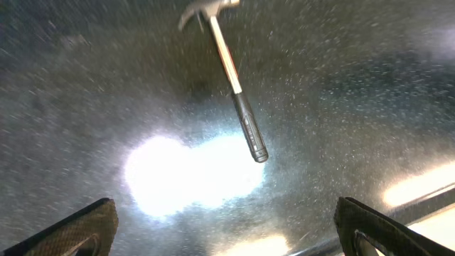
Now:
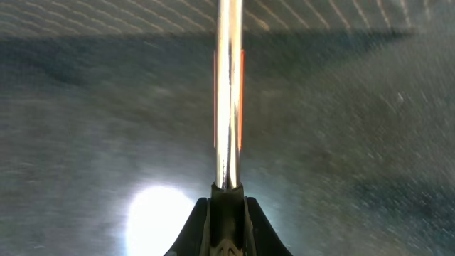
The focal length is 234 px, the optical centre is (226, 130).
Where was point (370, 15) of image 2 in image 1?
out of view
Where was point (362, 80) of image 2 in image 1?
out of view
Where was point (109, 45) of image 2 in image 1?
out of view
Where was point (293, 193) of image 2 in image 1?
[260, 105]
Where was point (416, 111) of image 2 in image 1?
out of view
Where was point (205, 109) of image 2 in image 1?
[138, 46]
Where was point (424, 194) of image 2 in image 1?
[385, 65]
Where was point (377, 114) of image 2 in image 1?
out of view
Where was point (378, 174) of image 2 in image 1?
[339, 59]
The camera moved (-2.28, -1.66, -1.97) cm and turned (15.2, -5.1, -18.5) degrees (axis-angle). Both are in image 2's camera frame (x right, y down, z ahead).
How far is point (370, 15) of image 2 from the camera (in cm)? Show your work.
In image 1: out of view, so can't triangulate
Estimated depth ≈ 27.8 cm
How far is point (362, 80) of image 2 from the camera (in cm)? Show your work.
In image 1: out of view, so can't triangulate
Estimated depth ≈ 29.2 cm
